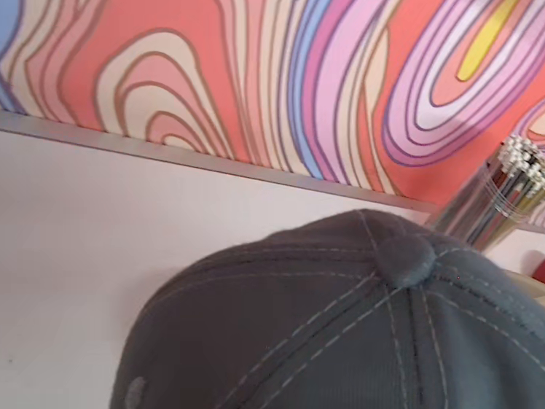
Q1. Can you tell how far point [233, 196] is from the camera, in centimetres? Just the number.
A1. 55.0

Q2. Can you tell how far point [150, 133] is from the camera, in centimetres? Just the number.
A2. 55.9

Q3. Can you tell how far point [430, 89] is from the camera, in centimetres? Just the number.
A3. 57.0

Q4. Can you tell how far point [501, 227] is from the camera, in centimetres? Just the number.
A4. 52.5

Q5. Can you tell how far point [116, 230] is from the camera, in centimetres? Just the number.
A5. 47.3

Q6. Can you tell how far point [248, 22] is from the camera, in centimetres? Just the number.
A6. 48.7

